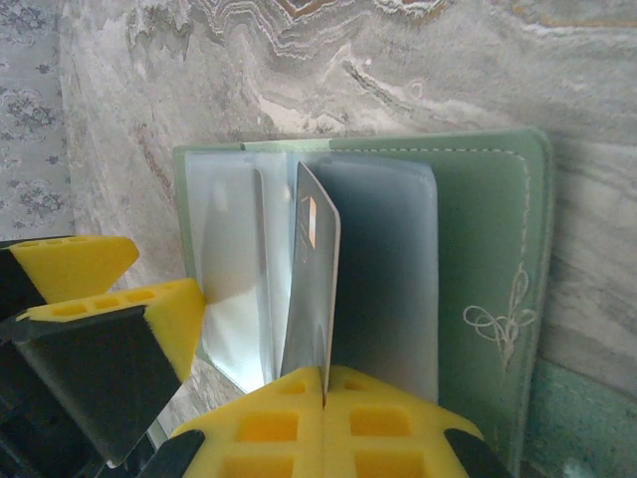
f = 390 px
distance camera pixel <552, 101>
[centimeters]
6.5
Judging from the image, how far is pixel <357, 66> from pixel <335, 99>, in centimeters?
1.1
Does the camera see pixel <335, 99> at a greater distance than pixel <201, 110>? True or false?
false
